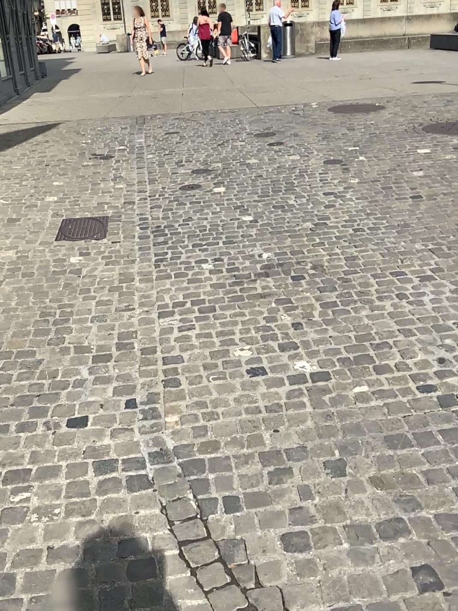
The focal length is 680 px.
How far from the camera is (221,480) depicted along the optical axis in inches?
95.1

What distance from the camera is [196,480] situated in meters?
2.42

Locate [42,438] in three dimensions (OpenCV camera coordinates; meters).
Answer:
(-0.74, 0.53, 2.67)

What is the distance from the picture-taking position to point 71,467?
250cm

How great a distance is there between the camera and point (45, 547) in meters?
2.11

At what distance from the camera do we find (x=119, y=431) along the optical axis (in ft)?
8.88

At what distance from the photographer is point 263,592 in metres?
1.94

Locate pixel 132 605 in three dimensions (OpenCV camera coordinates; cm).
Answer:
(-27, 85, 190)

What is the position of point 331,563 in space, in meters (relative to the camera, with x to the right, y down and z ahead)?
(0.31, 0.77, 2.03)

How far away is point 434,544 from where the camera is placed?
207 centimetres

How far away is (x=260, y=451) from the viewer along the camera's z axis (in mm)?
2547

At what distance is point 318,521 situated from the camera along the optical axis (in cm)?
219
